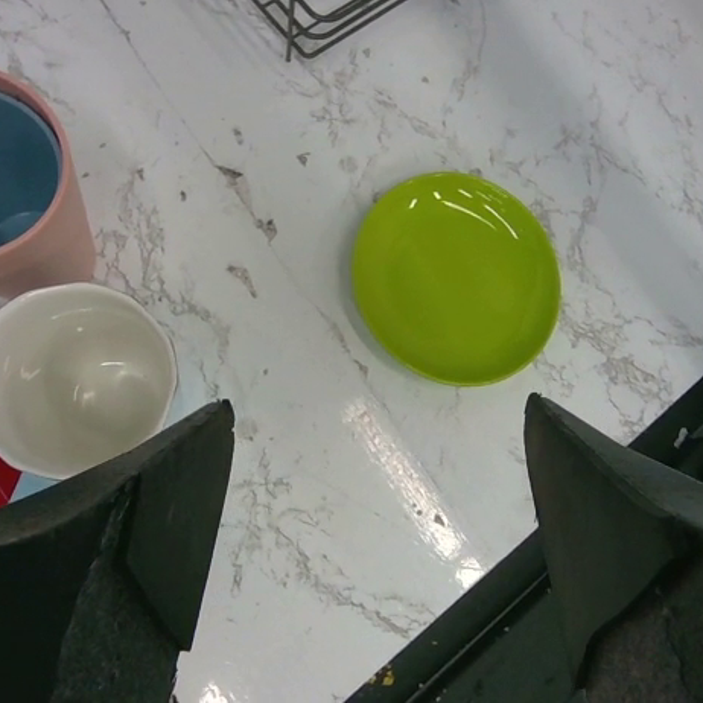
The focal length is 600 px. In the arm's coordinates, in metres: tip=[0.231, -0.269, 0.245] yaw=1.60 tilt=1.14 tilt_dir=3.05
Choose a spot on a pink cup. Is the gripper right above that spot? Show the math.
Pink cup: at (52, 253)
Going straight down, the gripper lands at: (288, 458)
Offset right in the image ~ -0.120 m
Offset up in the image ~ 0.087 m
Image right, in the arm's axes = (cos(yaw), sin(yaw)) = (cos(1.60), sin(1.60)) = (-0.029, 1.000)
Image up, in the arm's axes = (-sin(yaw), cos(yaw)) = (-1.000, -0.029)
Move = offset right * image right + offset up * image up = -0.120 * (-0.029, 1.000) + 0.087 * (-1.000, -0.029) = (-0.084, -0.123) m
Goal = tip + move = (0.231, -0.269) + (-0.084, -0.123) = (0.147, -0.392) m
Distance to move = sqrt((-0.084)**2 + (-0.123)**2) = 0.149 m
Lined up (within 0.02 m)? 0.149 >= 0.02, so no
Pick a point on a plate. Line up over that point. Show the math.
Plate: at (455, 268)
Going straight down, the gripper lands at: (288, 458)
Offset right in the image ~ 0.112 m
Offset up in the image ~ 0.131 m
Image right, in the arm's axes = (cos(yaw), sin(yaw)) = (cos(1.60), sin(1.60)) = (-0.029, 1.000)
Image up, in the arm's axes = (-sin(yaw), cos(yaw)) = (-1.000, -0.029)
Move = offset right * image right + offset up * image up = 0.112 * (-0.029, 1.000) + 0.131 * (-1.000, -0.029) = (-0.134, 0.108) m
Goal = tip + move = (0.231, -0.269) + (-0.134, 0.108) = (0.097, -0.161) m
Distance to move = sqrt((-0.134)**2 + 0.108**2) = 0.172 m
Already lined up (within 0.02 m)? 0.172 >= 0.02, so no
